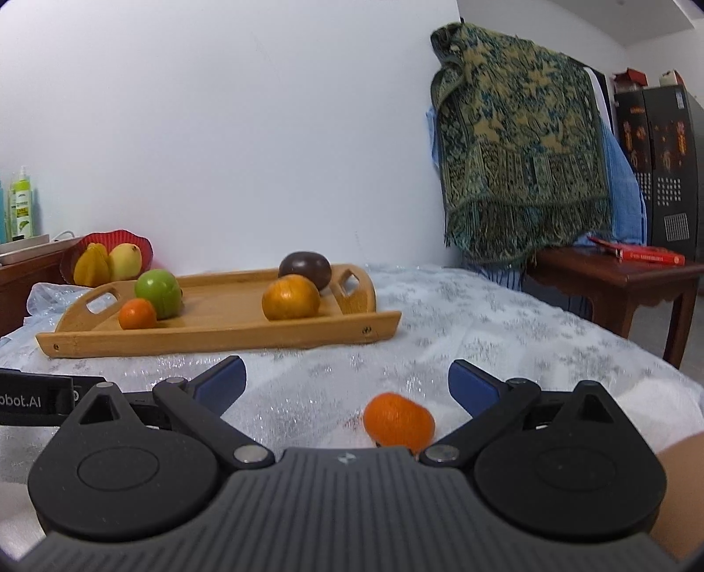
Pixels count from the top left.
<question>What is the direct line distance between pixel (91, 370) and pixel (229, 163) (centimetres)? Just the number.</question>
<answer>59.3</answer>
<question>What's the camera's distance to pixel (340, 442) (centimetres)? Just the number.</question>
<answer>17.1</answer>
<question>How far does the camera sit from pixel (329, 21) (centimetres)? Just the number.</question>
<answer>64.6</answer>
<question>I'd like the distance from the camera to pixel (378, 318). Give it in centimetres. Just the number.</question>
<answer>28.0</answer>
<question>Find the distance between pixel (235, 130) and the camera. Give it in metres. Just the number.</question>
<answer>0.680</answer>
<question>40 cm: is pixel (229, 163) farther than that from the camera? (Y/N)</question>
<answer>Y</answer>
